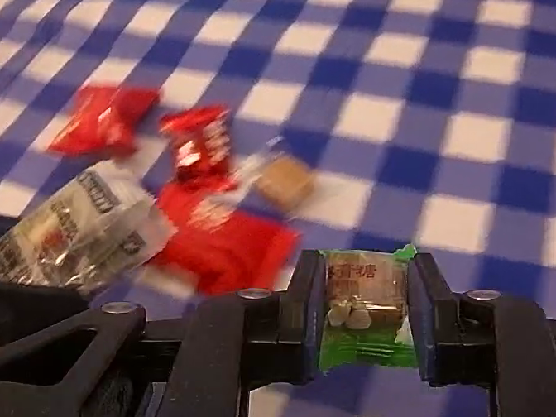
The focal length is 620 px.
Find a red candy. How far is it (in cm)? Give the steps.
Location: (199, 134)
Endpoints: (173, 152), (230, 147)
Span in the image = √((230 - 173)² + (152 - 147)²) = 57 px
True span ≈ 2.8 cm
Depth = focal length · true span / span in the image = 620 · 2.8 / 57 = 30.5 cm
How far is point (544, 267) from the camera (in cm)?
24.3
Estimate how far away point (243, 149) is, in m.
0.304
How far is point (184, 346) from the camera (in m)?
0.078
